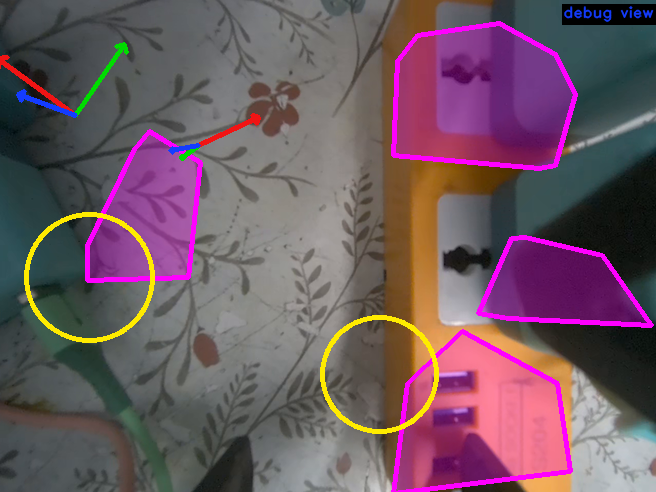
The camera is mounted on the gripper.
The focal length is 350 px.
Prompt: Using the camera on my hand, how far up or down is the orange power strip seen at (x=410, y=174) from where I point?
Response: Up: 6.5 cm.

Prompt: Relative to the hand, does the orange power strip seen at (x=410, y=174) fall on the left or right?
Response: Right.

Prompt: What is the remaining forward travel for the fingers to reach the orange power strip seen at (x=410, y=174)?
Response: Approximately 2.9 cm.

